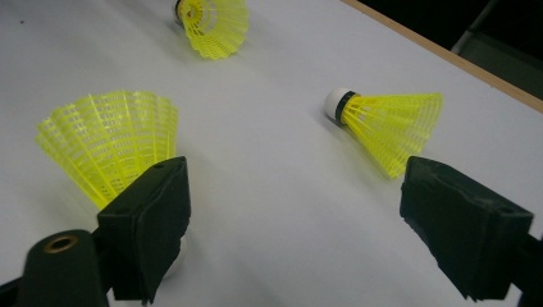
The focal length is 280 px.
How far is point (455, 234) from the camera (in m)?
0.073
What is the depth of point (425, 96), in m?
0.181
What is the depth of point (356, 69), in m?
0.298
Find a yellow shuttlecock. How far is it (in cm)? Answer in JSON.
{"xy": [391, 120], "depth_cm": 18.8}
